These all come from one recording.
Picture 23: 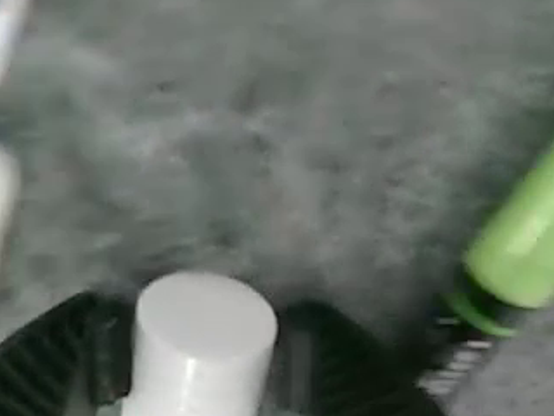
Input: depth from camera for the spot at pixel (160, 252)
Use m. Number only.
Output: 0.116
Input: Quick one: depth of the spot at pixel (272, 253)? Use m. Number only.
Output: 0.117
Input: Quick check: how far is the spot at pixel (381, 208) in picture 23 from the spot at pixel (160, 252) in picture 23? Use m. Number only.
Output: 0.033
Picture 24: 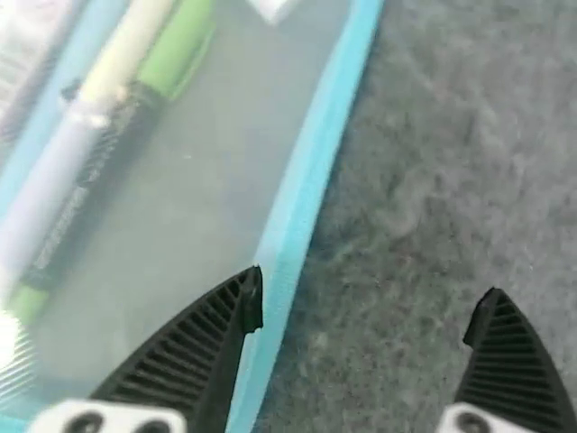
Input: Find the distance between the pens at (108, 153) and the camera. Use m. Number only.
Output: 0.151
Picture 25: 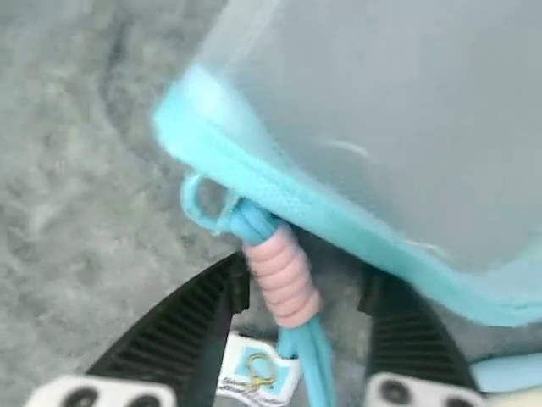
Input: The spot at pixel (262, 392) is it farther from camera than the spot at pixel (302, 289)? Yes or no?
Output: Yes.
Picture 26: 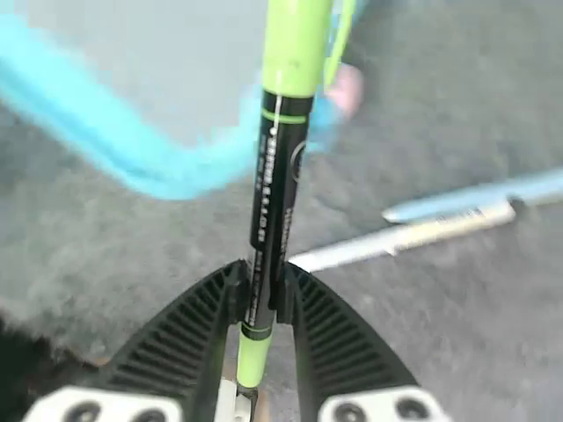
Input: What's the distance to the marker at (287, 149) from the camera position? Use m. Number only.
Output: 0.098
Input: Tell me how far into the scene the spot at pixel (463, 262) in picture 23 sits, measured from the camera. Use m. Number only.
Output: 0.122
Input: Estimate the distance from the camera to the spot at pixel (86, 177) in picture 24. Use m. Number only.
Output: 0.148
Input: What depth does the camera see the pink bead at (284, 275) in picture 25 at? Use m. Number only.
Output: 0.110
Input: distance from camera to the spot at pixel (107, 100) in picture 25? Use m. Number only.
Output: 0.104
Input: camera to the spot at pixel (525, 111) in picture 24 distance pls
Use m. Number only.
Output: 0.185
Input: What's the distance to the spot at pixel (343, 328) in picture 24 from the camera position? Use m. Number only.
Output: 0.160
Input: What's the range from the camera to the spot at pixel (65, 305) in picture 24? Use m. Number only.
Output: 0.144
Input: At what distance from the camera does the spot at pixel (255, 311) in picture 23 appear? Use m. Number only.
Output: 0.116
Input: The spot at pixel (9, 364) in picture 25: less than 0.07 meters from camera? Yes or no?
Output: No.
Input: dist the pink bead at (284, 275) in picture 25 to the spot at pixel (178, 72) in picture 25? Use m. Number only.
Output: 0.063
